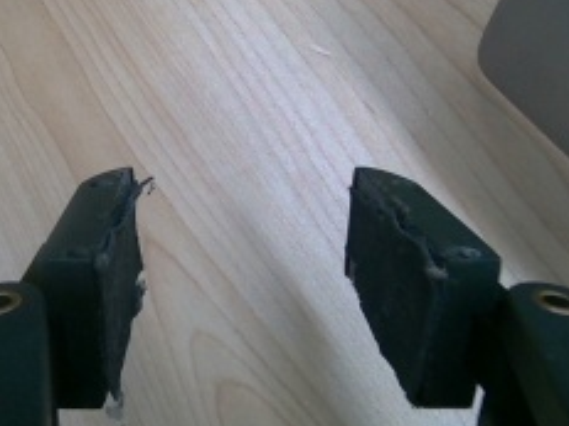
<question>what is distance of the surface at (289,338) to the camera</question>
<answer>roughly 15.2 cm</answer>
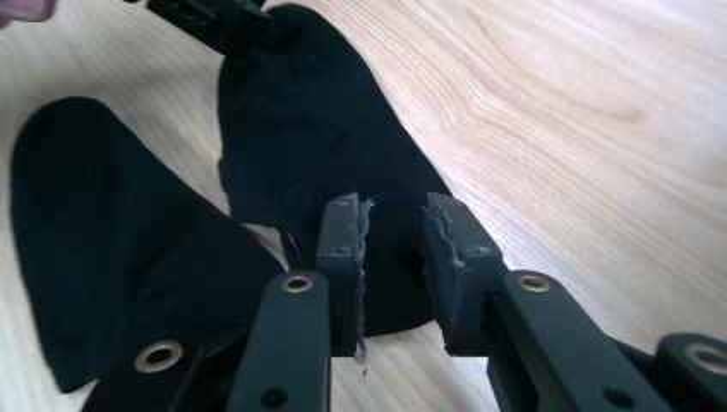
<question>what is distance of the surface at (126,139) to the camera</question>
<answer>roughly 16.8 cm</answer>
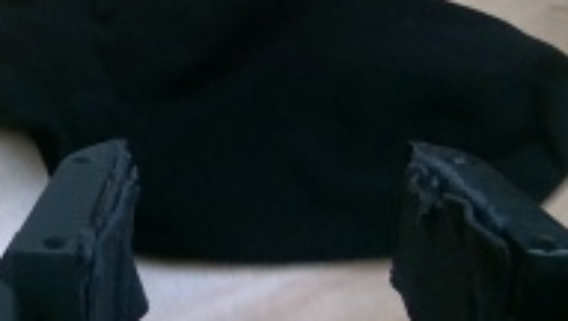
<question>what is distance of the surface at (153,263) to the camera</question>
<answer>roughly 13.9 cm</answer>
